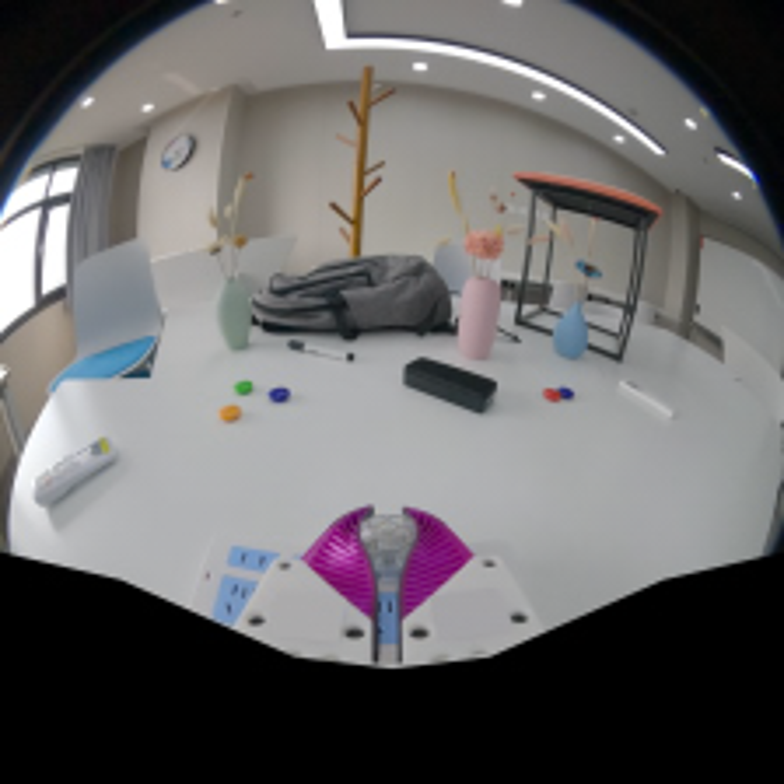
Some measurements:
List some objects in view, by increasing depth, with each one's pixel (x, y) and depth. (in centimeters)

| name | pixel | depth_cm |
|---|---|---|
| small round magnet | [229, 414] | 35.0 |
| black case | [460, 386] | 40.4 |
| green vase | [232, 299] | 51.8 |
| pink vase | [481, 295] | 52.4 |
| black metal rack | [586, 197] | 55.6 |
| blue vase | [572, 330] | 60.0 |
| gray backpack | [355, 295] | 61.6 |
| blue and white chair | [453, 264] | 159.5 |

